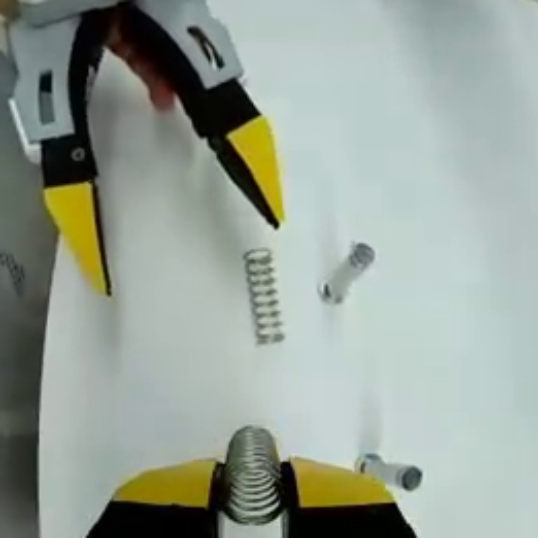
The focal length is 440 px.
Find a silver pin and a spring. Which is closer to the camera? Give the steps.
Silver pin: at (359, 258), depth ≈ 18.9 cm
Spring: at (258, 260), depth ≈ 25.0 cm
Depths: 18.9 < 25.0
Answer: silver pin
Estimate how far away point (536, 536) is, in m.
0.191
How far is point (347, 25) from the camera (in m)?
0.331
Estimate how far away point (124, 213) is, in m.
0.262
